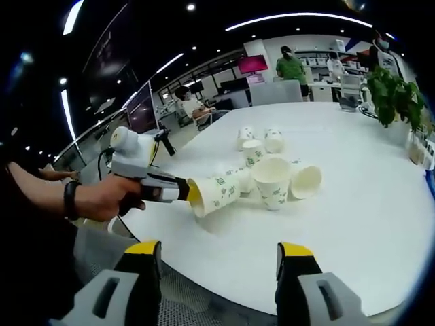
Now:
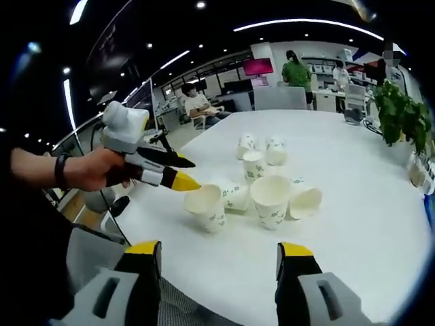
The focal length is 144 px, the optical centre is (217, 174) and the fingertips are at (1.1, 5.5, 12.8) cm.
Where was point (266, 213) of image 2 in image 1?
[268, 192]
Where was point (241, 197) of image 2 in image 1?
[243, 180]
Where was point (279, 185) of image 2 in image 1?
[279, 165]
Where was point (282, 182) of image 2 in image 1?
[281, 163]
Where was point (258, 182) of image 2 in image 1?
[258, 164]
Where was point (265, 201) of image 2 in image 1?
[266, 179]
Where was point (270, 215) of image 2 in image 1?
[272, 193]
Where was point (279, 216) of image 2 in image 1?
[281, 194]
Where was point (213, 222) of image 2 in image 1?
[218, 207]
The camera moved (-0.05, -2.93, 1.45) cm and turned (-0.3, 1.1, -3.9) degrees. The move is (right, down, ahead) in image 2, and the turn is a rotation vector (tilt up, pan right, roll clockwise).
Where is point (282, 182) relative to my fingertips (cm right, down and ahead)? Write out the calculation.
Same point in image 1: (281, 163)
Lens distortion: too large to triangulate
Depth: about 23.5 cm
Right of the camera: about 11.4 cm
Down from the camera: about 1.4 cm
From the fingertips = (right, down, depth) - fingertips = (11.4, 1.4, 23.5) - (1.1, 5.5, 12.8) = (10.3, -4.1, 10.7) cm
Would closing now pinch that exact spot? no
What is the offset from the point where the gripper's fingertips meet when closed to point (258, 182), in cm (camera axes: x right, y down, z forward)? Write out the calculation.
Same point in image 1: (258, 164)
Lens distortion: small
Without the rotation = (258, 164) rotated by (0.3, -1.1, 3.9) degrees = (256, 166)
Disparity in y = 166 - 182 = -16 px
Pixels from centre = 166 - 174 = -8 px
Depth = (focal length * move down - pixels from centre * move ahead) / disparity = (144 * (-2.93) - (-8) * 1.45) / (-16) = (-421.92 - (-11.6)) / (-16) = -410.32 / (-16) = 25.6 cm
Right of the camera: about 7.5 cm
Down from the camera: about 1.5 cm
From the fingertips = (right, down, depth) - fingertips = (7.5, 1.5, 25.6) - (1.1, 5.5, 12.8) = (6.4, -4.0, 12.8) cm
Would closing now pinch that exact spot? no
